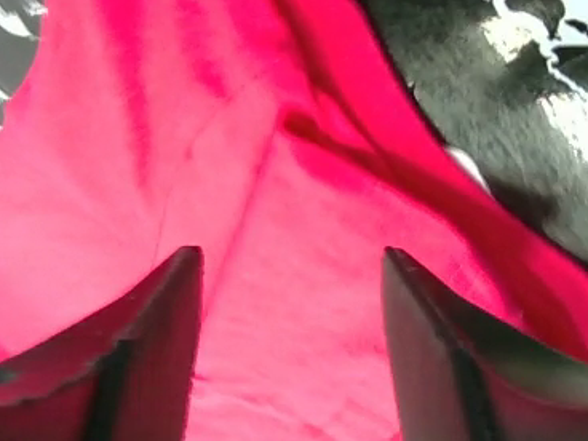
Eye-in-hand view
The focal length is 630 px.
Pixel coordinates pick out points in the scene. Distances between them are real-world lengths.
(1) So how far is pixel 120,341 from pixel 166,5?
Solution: Approx. 12.2 cm.
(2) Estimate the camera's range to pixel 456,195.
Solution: Approx. 17.8 cm.
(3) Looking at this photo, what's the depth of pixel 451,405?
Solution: Approx. 8.4 cm.
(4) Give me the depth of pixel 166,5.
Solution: Approx. 18.1 cm.
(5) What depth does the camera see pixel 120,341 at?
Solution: Approx. 8.9 cm.
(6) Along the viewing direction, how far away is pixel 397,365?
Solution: Approx. 12.8 cm.
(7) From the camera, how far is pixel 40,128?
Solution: Approx. 27.4 cm.
